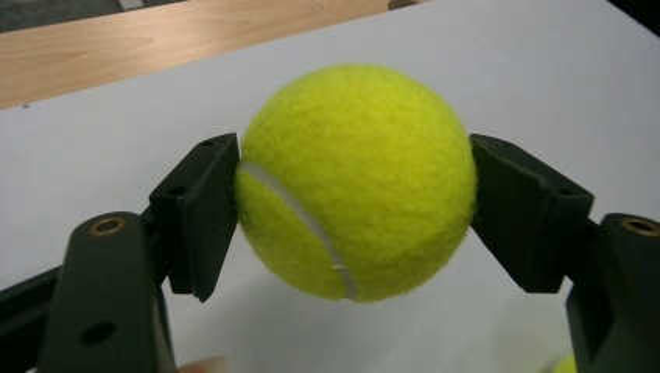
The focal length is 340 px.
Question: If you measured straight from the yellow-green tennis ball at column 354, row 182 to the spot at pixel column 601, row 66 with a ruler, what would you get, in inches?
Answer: 16.5 in.

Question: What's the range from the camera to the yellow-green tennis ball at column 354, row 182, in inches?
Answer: 2.4 in.

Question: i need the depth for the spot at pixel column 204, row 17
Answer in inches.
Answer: 12.1 in.

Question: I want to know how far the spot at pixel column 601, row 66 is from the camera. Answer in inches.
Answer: 13.7 in.

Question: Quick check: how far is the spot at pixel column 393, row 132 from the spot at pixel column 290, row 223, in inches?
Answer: 1.0 in.

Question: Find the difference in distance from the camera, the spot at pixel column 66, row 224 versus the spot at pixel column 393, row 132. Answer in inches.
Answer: 4.4 in.

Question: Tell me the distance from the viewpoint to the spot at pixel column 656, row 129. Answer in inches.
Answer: 12.2 in.

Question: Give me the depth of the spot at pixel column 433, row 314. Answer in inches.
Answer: 7.3 in.

